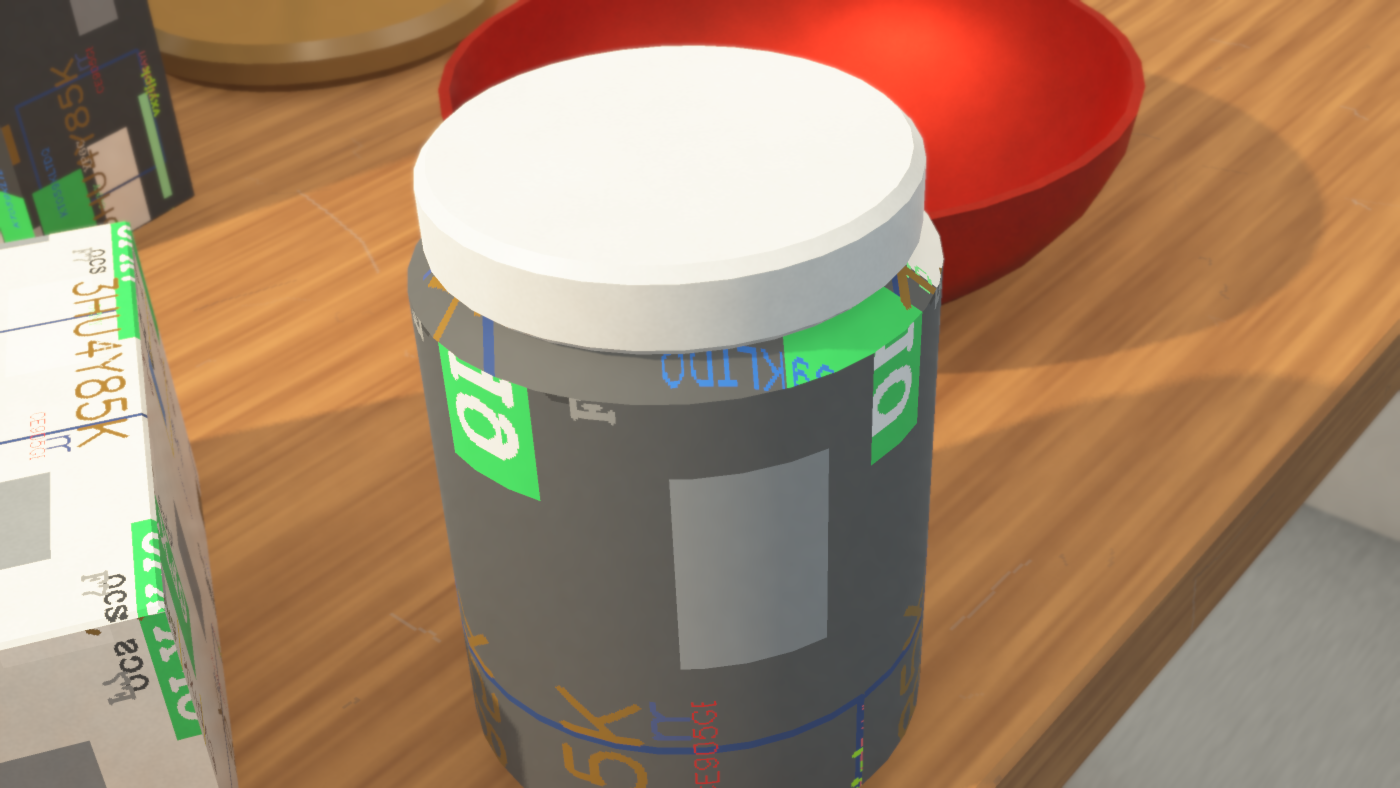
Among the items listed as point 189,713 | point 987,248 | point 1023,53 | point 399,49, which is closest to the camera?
point 189,713

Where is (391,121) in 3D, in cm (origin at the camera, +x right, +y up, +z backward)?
(-10.5, 9.3, -55.1)

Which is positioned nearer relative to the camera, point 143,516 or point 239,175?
point 143,516

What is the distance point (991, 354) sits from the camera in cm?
42.1

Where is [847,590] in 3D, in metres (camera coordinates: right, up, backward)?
(0.024, -0.032, -0.265)

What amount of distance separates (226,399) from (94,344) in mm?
109

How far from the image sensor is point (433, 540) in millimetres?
367

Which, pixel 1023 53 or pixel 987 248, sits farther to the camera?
pixel 1023 53

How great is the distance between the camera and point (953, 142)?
494mm

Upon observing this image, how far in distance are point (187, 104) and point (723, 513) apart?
392 millimetres

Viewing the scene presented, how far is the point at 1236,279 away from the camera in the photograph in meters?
0.446

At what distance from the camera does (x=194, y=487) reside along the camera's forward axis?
36.7 centimetres

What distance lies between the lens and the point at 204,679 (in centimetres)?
28.7

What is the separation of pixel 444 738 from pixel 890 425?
120mm

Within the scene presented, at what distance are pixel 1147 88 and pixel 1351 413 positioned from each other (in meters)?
0.174

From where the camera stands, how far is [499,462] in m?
0.250

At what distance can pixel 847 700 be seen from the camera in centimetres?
27.9
